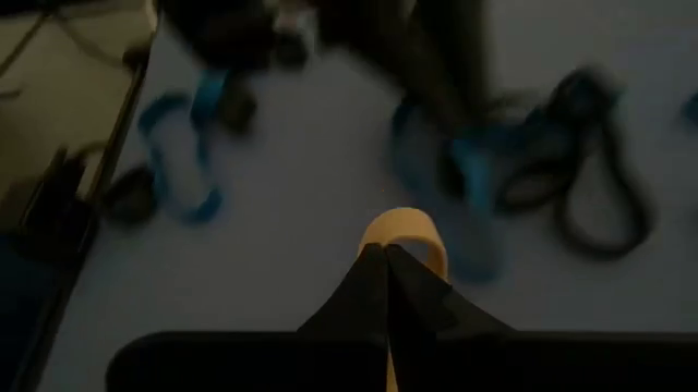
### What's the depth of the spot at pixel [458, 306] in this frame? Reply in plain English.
6.7 cm from the camera.

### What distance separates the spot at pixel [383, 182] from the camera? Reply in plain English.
Looks like 26.6 cm.

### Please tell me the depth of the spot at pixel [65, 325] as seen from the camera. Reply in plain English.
Roughly 23.1 cm from the viewpoint.

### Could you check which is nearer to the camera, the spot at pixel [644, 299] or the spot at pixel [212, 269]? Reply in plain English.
The spot at pixel [644, 299] is closest.

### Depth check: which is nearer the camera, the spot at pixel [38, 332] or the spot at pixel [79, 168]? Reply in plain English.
The spot at pixel [38, 332].

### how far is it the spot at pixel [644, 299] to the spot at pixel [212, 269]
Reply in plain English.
The distance is about 26.3 cm.

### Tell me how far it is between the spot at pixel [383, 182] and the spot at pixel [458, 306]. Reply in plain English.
Somewhere around 20.2 cm.

